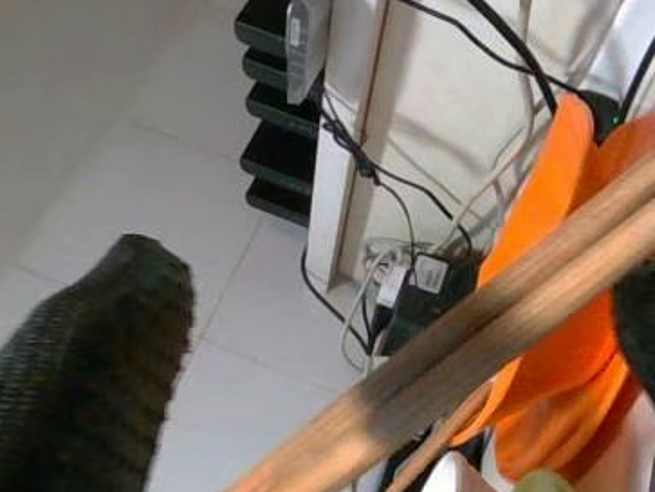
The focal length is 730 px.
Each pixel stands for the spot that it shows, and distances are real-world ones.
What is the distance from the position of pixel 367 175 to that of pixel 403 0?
231 mm

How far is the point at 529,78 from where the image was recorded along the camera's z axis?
550 millimetres

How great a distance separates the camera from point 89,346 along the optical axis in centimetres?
7.6

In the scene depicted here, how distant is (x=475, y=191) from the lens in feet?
2.353

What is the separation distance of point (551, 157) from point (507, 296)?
0.342 metres

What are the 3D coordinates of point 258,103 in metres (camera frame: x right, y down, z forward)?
(-0.077, -0.162, 0.820)

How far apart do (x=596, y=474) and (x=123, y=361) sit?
30.9 cm

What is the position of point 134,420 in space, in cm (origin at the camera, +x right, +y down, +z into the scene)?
(-2.1, 1.9, 8.0)

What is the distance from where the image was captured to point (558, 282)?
3.88 inches

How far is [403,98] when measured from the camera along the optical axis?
0.662 meters

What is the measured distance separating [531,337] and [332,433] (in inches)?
1.54

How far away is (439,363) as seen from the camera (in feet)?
0.360

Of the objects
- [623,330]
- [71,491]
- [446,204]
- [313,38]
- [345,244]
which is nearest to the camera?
[71,491]

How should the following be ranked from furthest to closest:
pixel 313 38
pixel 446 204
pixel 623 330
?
1. pixel 446 204
2. pixel 313 38
3. pixel 623 330

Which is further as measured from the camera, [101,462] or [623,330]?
[623,330]

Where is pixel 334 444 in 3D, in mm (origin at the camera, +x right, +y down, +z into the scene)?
(1, 33, 121)

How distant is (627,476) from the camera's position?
294 millimetres

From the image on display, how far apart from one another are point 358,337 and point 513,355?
832mm

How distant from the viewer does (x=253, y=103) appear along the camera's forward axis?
0.823m

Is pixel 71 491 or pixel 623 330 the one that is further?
pixel 623 330

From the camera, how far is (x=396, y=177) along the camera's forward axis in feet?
2.507

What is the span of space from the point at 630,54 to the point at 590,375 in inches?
10.64

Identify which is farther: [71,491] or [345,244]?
[345,244]
